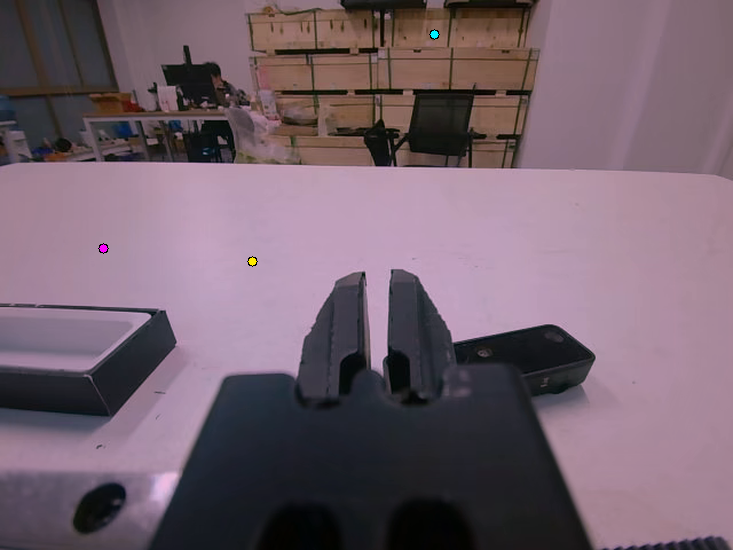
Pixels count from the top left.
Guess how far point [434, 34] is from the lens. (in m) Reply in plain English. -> By my estimate, point [434, 34] is 2.57 m from the camera.
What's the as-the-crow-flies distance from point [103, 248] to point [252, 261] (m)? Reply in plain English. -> Straight-line distance, point [103, 248] to point [252, 261]: 0.14 m.
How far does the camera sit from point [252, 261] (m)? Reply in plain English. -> Point [252, 261] has a depth from the camera of 0.26 m.
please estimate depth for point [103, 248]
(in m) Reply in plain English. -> The range from the camera to point [103, 248] is 0.29 m.
